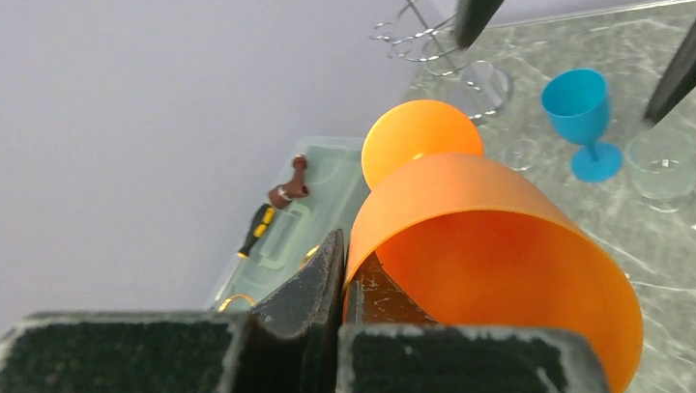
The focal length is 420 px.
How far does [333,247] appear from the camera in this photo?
12.5 centimetres

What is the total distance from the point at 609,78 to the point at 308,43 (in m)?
0.560

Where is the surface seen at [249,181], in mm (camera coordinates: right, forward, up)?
(-184, 796, 29)

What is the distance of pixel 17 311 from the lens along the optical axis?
595 mm

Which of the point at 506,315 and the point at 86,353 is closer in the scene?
the point at 86,353

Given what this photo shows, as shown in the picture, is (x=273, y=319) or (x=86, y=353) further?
(x=273, y=319)

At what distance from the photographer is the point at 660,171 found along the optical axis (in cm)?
57.6

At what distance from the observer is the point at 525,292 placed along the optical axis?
0.149 m

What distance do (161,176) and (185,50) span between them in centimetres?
20.7

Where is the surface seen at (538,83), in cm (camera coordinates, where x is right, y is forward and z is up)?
(37.4, 79.4, 22.2)

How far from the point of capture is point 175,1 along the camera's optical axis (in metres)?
0.659

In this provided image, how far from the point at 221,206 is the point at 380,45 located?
51.3 cm

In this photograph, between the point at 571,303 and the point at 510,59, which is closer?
the point at 571,303

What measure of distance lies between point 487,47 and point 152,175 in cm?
74.9

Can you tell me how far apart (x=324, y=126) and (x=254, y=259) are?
33.4 cm

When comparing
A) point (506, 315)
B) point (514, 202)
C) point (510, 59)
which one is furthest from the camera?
point (510, 59)

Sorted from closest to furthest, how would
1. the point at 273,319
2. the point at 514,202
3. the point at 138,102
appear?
1. the point at 273,319
2. the point at 514,202
3. the point at 138,102

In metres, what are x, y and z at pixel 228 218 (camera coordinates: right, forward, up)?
(-0.218, 0.778, -0.041)

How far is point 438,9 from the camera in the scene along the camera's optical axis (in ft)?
3.468

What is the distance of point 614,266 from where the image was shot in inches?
4.12

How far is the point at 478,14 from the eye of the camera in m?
0.201

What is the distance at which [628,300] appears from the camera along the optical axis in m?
0.102

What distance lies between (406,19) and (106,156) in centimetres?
72.0
